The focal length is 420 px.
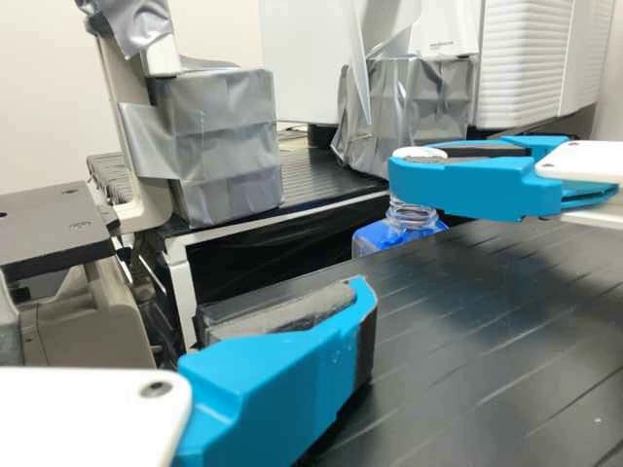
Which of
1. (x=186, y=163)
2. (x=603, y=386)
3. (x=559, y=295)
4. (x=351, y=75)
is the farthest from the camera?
(x=351, y=75)

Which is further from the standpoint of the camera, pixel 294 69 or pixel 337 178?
pixel 294 69

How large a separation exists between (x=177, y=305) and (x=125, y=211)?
3.34 inches

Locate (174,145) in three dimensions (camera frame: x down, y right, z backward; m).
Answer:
(-0.063, -0.098, -0.305)

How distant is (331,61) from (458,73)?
0.200 meters

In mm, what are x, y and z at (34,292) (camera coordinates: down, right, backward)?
(44, -209, -325)

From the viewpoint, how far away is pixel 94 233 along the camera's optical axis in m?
0.266

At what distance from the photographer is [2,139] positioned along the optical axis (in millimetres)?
831

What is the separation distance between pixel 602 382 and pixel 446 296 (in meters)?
0.075

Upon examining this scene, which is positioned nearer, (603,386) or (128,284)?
(603,386)

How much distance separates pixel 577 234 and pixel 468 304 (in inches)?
4.90

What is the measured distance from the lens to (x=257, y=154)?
34.1 cm

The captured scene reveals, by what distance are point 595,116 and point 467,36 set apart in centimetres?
41.3

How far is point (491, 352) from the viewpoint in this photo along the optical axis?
0.173m

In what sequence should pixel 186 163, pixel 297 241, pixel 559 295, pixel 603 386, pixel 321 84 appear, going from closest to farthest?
1. pixel 603 386
2. pixel 559 295
3. pixel 186 163
4. pixel 321 84
5. pixel 297 241

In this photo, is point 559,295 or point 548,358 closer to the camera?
point 548,358

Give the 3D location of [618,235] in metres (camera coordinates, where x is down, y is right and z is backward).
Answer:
(0.001, 0.196, -0.275)

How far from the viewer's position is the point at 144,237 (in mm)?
358

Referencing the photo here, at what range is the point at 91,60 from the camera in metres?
0.859

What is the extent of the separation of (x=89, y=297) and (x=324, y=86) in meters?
0.400

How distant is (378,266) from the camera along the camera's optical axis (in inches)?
9.91

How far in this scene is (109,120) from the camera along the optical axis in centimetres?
90.1

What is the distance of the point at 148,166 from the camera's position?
0.301 metres
